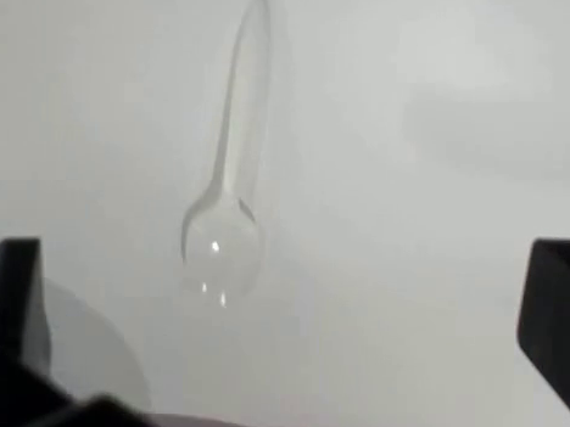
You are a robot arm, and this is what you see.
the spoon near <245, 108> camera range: 36 cm.
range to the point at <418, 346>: 43 cm.
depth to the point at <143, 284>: 41 cm.
